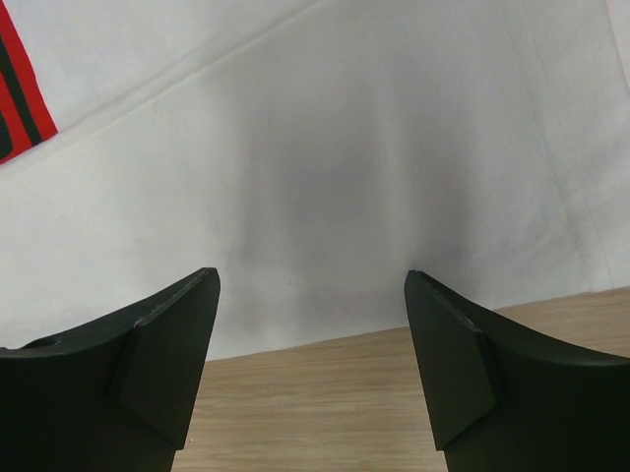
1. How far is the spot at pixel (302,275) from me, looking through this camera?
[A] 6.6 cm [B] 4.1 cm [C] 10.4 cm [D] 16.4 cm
[D]
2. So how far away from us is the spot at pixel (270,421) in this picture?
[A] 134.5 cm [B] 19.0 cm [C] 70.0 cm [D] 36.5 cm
[B]
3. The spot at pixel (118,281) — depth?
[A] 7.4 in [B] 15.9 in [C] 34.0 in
[A]
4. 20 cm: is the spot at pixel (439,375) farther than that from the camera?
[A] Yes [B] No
[B]
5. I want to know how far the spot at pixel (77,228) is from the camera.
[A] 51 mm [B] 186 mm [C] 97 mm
[B]
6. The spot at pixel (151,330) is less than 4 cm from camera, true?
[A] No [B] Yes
[A]
